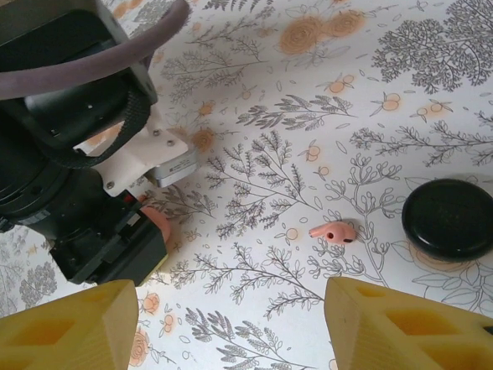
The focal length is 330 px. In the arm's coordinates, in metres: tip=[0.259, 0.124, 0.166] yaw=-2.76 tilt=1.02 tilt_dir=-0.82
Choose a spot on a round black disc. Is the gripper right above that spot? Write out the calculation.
Round black disc: pixel (451, 217)
Where the gripper would land: (350, 317)
Offset right in the picture ~ 0.069 m
Offset up in the picture ~ 0.048 m
Picture right, in the arm's axes = (cos(yaw), sin(yaw)) = (cos(-2.76), sin(-2.76)) = (-0.928, -0.372)
Picture up, in the arm's axes = (-sin(yaw), cos(yaw)) = (0.372, -0.928)
Move = offset right * picture right + offset up * picture up = 0.069 * (-0.928, -0.372) + 0.048 * (0.372, -0.928) = (-0.046, -0.070) m
Target = tip + move = (0.259, 0.124) + (-0.046, -0.070) = (0.213, 0.054) m
Length of the move = sqrt((-0.046)**2 + (-0.070)**2) = 0.084 m
Lined up (within 0.02 m)? 0.084 >= 0.02, so no
